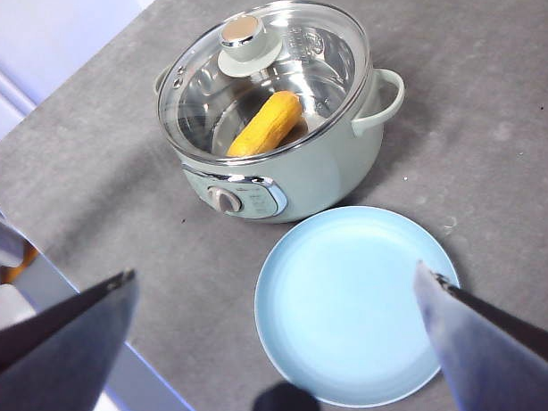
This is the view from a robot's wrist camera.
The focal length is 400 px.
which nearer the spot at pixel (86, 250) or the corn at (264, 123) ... the corn at (264, 123)
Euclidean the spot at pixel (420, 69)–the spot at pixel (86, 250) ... 0.528m
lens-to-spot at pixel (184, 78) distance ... 0.483m
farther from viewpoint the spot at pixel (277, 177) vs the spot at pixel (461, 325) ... the spot at pixel (277, 177)
